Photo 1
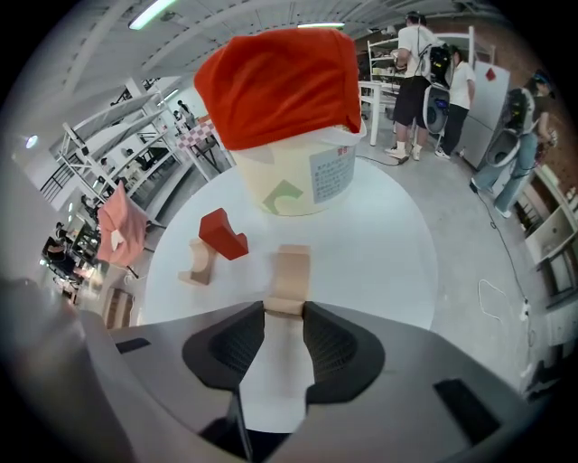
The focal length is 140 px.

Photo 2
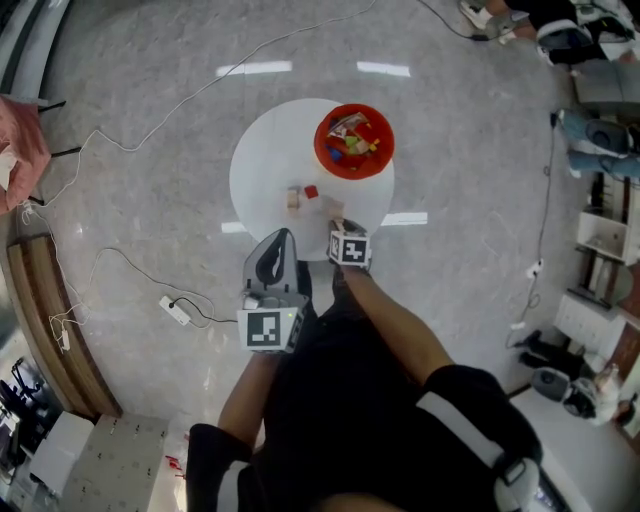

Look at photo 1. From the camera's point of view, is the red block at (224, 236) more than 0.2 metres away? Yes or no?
no
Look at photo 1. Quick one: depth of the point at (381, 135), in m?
I'd estimate 1.50 metres.
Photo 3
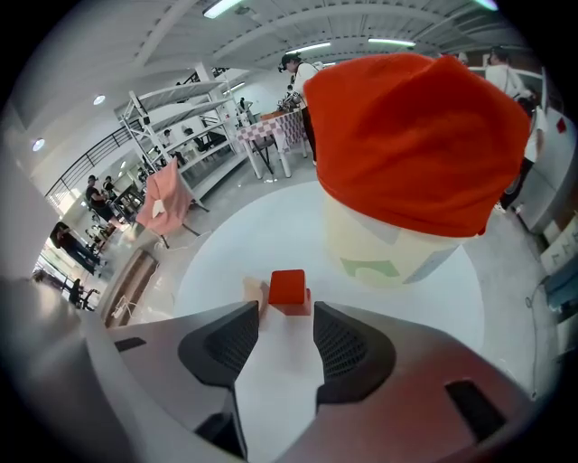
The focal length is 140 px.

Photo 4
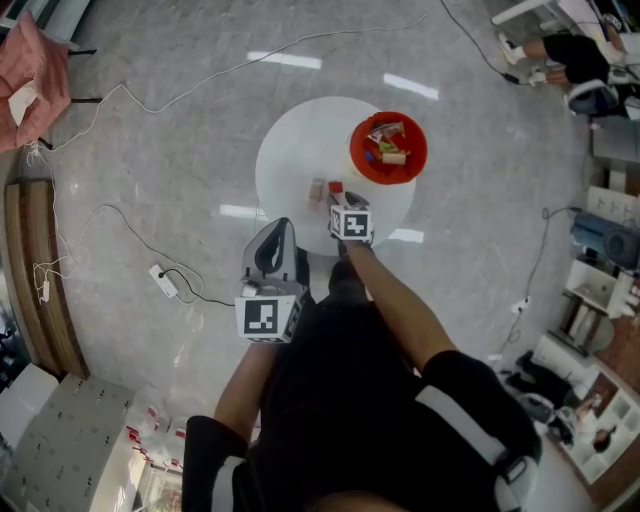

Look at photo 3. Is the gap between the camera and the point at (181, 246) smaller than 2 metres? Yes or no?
yes
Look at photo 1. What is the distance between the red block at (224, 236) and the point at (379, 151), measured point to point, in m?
Close to 1.91 metres.
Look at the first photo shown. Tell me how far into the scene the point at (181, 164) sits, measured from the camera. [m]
Around 2.42 metres.
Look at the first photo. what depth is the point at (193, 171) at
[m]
I'd estimate 2.27 metres.
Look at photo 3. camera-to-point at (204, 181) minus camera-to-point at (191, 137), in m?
The point at (204, 181) is farther by 0.72 metres.
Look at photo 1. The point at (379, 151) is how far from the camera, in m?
About 1.28 metres from the camera.
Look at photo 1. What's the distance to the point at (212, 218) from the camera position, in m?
Close to 0.13 metres.
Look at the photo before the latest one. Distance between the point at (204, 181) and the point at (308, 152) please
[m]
Approximately 1.97 metres.
